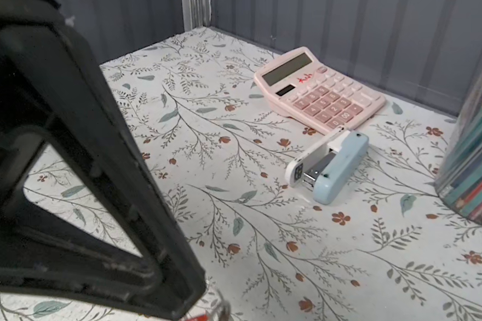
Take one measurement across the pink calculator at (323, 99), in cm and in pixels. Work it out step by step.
Physical span ≈ 15.2 cm
Opposite edges: (265, 64), (362, 122)
Span in the image = √((362 - 265)² + (122 - 64)²) = 113 px
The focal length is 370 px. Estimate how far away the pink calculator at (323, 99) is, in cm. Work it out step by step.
Distance from the camera = focal length × physical span / span in the image = 370 × 15.2 / 113 = 49.8 cm
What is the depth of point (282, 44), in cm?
70.4
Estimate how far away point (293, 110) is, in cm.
47.7
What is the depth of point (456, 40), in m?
0.465
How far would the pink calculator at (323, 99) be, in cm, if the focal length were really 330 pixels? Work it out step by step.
Distance from the camera = focal length × physical span / span in the image = 330 × 15.2 / 113 = 44.4 cm
